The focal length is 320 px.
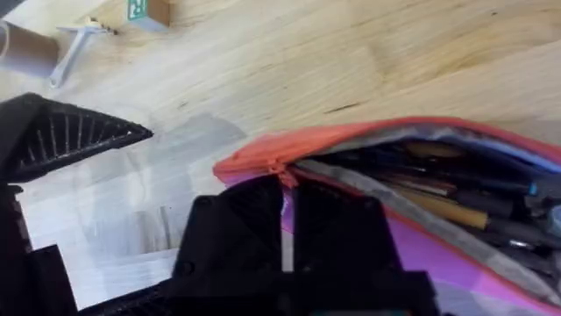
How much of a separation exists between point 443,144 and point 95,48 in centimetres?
43.0

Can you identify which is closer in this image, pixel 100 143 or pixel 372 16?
pixel 100 143

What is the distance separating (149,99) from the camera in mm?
367

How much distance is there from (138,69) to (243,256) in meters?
0.324

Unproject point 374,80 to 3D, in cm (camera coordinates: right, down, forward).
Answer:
(7.3, -6.0, 26.0)

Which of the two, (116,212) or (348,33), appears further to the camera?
(116,212)

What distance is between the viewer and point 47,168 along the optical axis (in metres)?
0.199

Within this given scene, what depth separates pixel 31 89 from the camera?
47.2 centimetres

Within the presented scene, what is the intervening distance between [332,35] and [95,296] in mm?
391

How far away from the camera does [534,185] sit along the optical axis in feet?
0.562

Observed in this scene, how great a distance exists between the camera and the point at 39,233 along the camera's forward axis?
0.433 meters

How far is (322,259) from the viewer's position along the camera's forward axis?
0.426ft

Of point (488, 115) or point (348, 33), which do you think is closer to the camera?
point (488, 115)

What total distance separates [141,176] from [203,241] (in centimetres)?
25.7

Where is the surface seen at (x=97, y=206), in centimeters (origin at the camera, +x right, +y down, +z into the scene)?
(-22.7, 6.5, 38.8)

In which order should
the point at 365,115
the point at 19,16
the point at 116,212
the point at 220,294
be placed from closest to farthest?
the point at 220,294 < the point at 365,115 < the point at 116,212 < the point at 19,16

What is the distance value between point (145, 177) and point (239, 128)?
0.131 metres

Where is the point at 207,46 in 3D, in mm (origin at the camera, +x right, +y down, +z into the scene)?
(-81, -112, 337)

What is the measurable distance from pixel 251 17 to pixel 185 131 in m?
0.135

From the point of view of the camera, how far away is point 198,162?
1.080 feet

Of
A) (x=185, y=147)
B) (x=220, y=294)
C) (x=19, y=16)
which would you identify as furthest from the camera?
(x=19, y=16)

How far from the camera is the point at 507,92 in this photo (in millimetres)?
221

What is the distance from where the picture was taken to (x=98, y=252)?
14.99 inches
